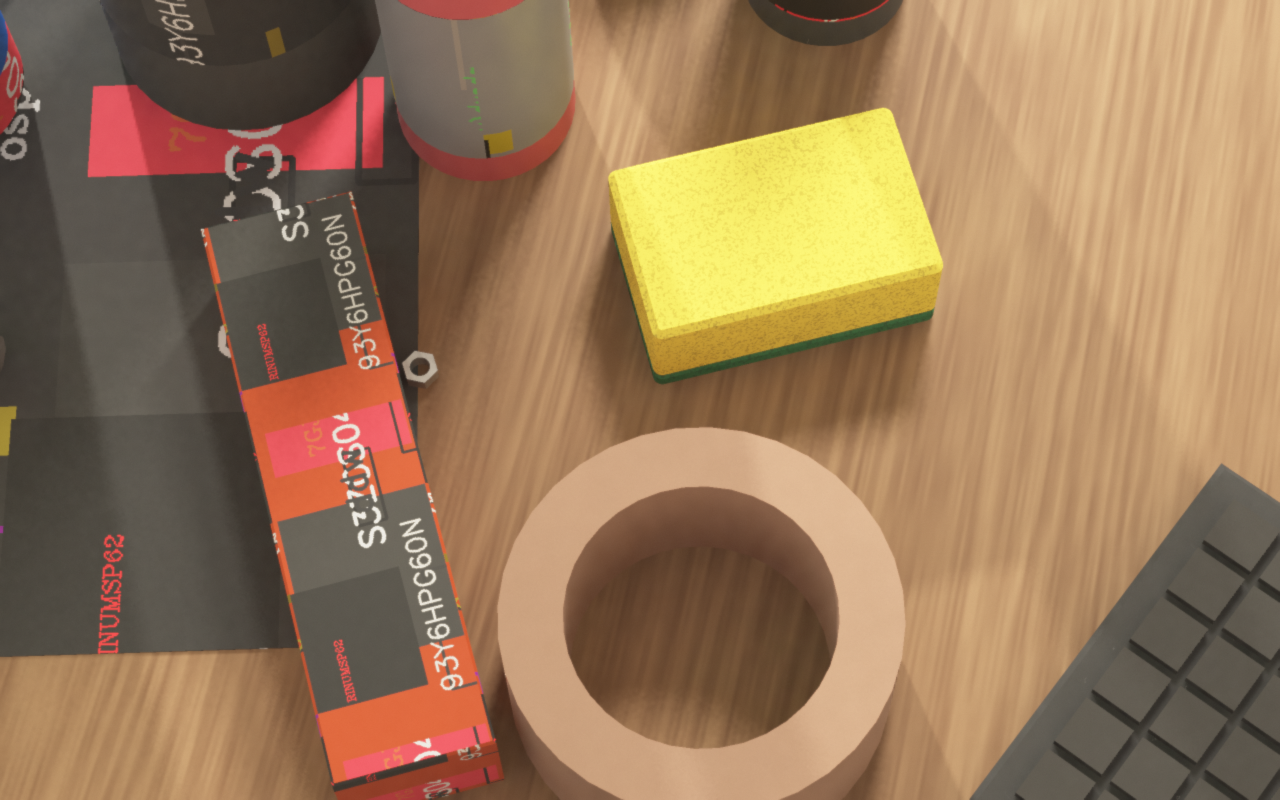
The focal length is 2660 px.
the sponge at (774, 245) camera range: 79.0 centimetres
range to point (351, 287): 78.3 centimetres
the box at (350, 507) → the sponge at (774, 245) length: 14.8 centimetres
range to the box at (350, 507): 75.5 centimetres
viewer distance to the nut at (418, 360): 81.2 centimetres
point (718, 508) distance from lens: 76.1 centimetres
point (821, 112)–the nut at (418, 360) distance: 15.3 centimetres
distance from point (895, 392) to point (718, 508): 8.1 centimetres
